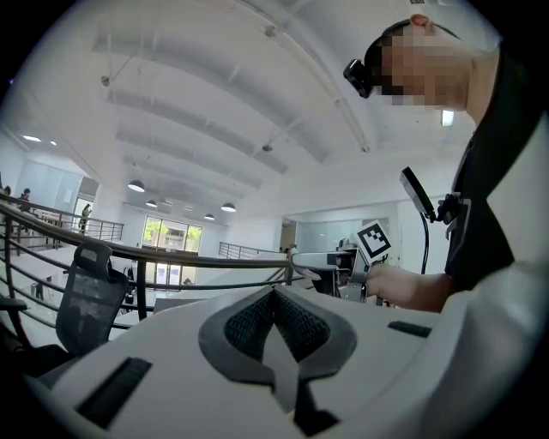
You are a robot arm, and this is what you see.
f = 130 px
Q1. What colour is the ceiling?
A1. The ceiling is white.

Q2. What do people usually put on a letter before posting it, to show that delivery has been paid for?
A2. A postage stamp.

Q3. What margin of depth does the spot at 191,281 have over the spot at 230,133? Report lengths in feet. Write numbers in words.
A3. Thirteen feet.

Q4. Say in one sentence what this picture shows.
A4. It is a fisheye view from a gripper's camera in a bright, high-ceilinged building, with a person wearing head-mounted gear on the right and railings behind.

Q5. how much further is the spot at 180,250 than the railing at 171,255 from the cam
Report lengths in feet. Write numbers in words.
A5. Eighteen feet.

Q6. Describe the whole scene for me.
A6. A gripper with dark, textured fingers is in the foreground above a pale surface, and a person with a device strapped to their head stands on the right, near a black-and-white square marker. On the left is a mesh-backed office chair beside a curved railing. Beyond it is a large white space with hanging lamps, tall windows and a few people far off.

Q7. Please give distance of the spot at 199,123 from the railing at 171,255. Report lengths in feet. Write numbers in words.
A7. Eleven feet.

